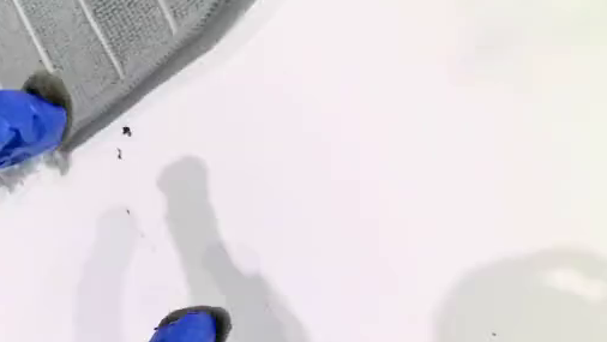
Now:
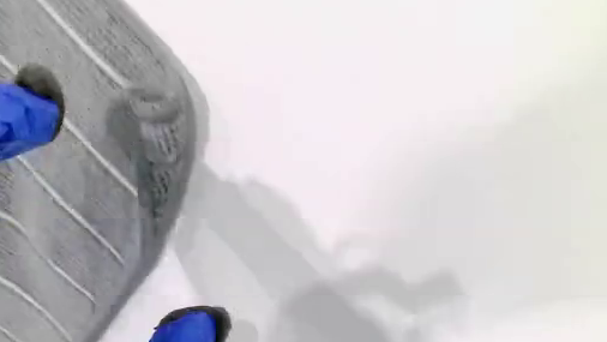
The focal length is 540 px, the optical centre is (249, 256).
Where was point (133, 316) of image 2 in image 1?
[173, 93]
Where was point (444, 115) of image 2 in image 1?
out of view
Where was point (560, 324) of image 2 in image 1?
out of view
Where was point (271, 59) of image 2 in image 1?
out of view
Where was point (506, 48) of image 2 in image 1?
out of view
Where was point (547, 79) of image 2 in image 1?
out of view
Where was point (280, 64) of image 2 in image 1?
out of view
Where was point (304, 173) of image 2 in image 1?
out of view
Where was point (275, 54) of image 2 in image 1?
out of view
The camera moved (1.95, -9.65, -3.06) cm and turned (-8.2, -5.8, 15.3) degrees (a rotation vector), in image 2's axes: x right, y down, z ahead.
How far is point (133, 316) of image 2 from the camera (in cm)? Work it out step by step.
In image 1: (173, 93)
Lens distortion: small
With the camera's turn undone = (173, 93) rotated by (8.2, 5.8, -15.3) degrees = (173, 28)
Parallax in y = 28 − 316 = -288 px
Pixels from centre = 28 − 256 = -228 px
Depth = (focal length × move down − pixels from centre × move ahead) / parallax = (540 × (-9.65) − (-228) × (-3.06)) / (-288) = (-5211 − 697.68) / (-288) = -5908.68 / (-288) = 20.5 cm
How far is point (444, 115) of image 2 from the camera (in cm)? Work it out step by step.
In image 1: out of view, so can't triangulate
Depth ≈ 15.3 cm
